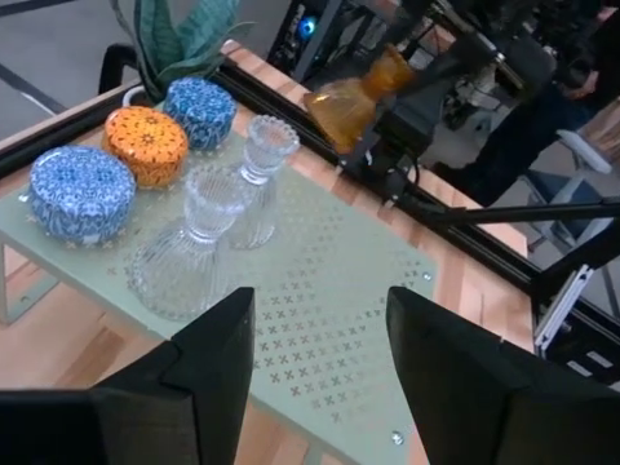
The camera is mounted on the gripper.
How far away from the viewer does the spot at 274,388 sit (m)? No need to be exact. 0.28 meters
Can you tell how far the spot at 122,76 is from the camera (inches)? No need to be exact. 26 inches
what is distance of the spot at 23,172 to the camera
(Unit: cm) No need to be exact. 46 centimeters
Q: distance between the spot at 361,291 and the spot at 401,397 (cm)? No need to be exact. 10 centimeters
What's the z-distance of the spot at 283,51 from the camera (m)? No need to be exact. 2.53 meters
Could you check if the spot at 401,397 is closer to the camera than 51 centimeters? yes
